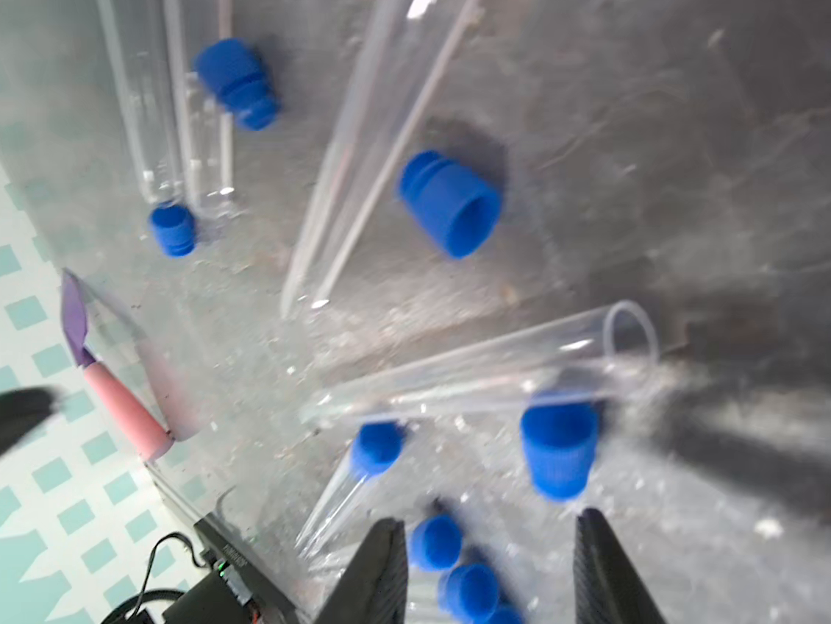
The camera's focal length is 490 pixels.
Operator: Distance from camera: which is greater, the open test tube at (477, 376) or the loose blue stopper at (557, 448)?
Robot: The open test tube.
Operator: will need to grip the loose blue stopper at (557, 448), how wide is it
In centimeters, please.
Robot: 1.5 cm.
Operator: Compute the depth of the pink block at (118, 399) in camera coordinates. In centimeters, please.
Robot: 45.4 cm.
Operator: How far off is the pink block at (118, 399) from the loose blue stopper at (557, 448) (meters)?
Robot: 0.503 m.
